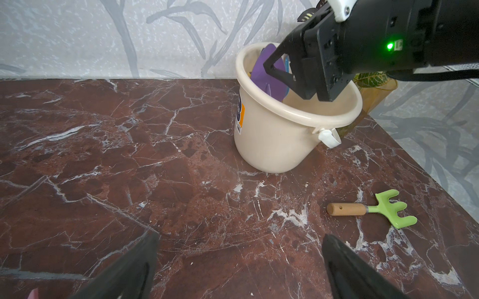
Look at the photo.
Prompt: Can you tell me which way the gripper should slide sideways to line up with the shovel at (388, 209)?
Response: right

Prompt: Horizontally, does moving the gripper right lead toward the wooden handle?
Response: yes

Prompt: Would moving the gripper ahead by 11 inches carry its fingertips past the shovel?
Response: yes

